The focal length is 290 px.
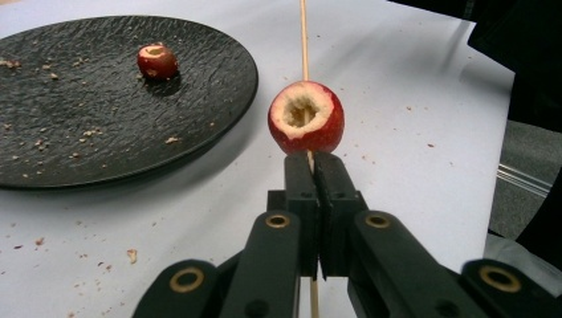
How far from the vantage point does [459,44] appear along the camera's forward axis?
34.3cm

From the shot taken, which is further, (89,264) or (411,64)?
(411,64)

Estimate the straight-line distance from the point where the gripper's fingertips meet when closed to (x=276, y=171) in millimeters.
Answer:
71

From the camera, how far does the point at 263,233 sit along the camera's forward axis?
0.066 m

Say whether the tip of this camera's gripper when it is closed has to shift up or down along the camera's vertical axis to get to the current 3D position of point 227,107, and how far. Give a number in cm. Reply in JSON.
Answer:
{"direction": "up", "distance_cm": 4.2}

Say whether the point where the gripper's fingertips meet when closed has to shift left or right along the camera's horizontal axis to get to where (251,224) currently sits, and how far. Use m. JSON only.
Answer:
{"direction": "left", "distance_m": 0.026}

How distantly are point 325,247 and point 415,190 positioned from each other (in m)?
0.126

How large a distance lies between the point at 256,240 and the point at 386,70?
0.268 m

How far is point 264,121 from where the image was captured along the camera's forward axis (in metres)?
0.217

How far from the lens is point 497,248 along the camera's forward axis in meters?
0.298

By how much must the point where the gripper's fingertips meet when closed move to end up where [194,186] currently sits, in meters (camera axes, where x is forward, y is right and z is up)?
(0.057, -0.061, -0.009)

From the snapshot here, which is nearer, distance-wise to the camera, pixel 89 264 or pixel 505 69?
pixel 89 264

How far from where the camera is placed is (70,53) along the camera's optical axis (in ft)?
0.774

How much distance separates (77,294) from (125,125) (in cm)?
10.3

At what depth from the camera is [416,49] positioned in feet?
1.067

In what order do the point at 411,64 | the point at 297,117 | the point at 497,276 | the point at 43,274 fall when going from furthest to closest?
1. the point at 411,64
2. the point at 43,274
3. the point at 297,117
4. the point at 497,276

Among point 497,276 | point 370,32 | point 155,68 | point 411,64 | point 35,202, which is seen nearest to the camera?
point 497,276

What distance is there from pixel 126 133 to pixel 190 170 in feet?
0.157

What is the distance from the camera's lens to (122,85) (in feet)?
0.718

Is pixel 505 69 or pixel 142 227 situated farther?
pixel 505 69

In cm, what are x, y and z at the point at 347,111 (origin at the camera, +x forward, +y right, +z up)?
(23.3, 5.4, 3.8)

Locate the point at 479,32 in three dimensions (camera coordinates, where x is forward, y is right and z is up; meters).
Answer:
(0.268, 0.186, 0.119)

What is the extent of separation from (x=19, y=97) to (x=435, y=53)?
0.381 m

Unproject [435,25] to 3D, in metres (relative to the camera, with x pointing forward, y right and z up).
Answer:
(0.380, 0.205, 0.178)

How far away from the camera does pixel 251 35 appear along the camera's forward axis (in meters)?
0.318

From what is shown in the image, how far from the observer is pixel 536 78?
0.249 metres

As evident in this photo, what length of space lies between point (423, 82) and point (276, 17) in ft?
0.635
